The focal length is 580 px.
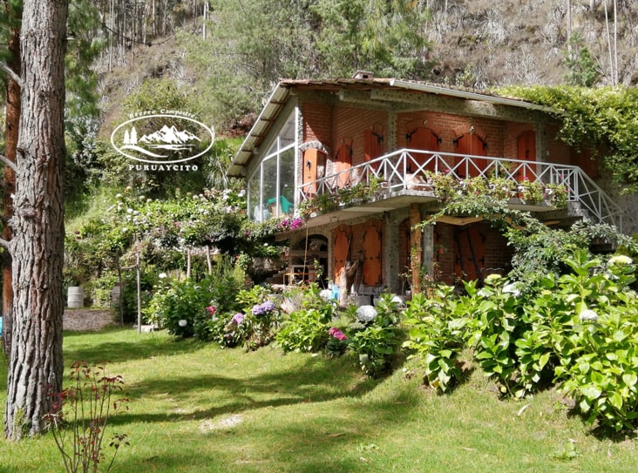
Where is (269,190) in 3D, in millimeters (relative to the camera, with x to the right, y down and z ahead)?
(-1492, -1400, 17625)

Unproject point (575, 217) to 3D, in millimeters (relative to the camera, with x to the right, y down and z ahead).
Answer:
(5423, -405, 12289)

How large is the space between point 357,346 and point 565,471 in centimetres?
356

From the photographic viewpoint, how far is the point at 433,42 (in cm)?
3266

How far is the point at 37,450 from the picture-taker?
4.93m

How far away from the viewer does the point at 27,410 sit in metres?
5.27

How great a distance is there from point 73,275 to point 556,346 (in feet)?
64.1

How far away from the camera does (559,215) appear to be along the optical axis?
12.5 meters

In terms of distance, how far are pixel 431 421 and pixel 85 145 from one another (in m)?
24.9

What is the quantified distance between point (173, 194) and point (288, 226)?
39.8 feet

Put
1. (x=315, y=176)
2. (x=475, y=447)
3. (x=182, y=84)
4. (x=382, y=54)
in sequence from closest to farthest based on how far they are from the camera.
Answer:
(x=475, y=447) → (x=315, y=176) → (x=382, y=54) → (x=182, y=84)

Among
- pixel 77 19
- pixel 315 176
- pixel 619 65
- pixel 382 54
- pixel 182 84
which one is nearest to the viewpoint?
pixel 77 19

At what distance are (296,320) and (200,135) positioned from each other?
19.6 m

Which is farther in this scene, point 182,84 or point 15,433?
point 182,84

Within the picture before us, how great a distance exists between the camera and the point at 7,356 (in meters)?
10.1

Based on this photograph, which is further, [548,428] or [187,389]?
[187,389]

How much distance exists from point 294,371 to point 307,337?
696mm

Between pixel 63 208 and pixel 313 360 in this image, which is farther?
pixel 313 360

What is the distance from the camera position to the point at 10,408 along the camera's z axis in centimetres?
529

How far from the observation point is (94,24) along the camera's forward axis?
10.6 metres

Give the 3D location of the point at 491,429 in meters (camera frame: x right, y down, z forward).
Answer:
(1.57, 1.77, 5.32)

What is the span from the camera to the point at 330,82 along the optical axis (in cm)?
1266

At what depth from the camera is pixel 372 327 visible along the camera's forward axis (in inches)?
299
